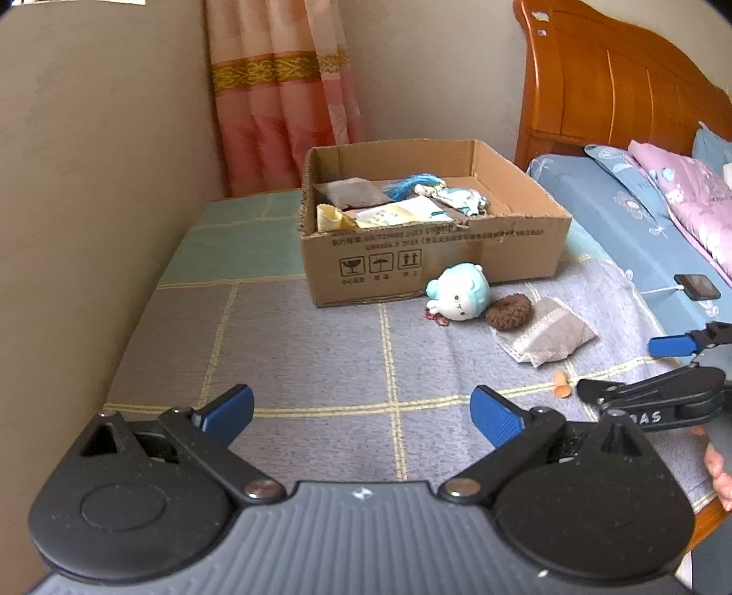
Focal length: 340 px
Operator: Which direction, right or left from the camera's perspective, does the blue tasselled toy at x=397, y=191 travel if someone pushes it directly away from the brown hair scrunchie?
Robot: left
Operator: Which would a tape measure from the camera show a bigger reading for, the brown hair scrunchie or the blue tasselled toy at x=397, y=191?
Robot: the blue tasselled toy
Operator: Which is nearer to bumping into the bottom border of the picture: the round pale blue plush toy at x=461, y=292 or the blue tasselled toy at x=397, y=191?
Robot: the round pale blue plush toy
Operator: Quick one: tapping the blue tasselled toy at x=397, y=191 to move it nearer the brown hair scrunchie. right or left side, as seen in the image?
Robot: left
Operator: Imagine walking toward the camera from a point far beyond both objects along its line of sight. Which would you reach first, the brown hair scrunchie or the blue tasselled toy at x=397, y=191?
Robot: the blue tasselled toy
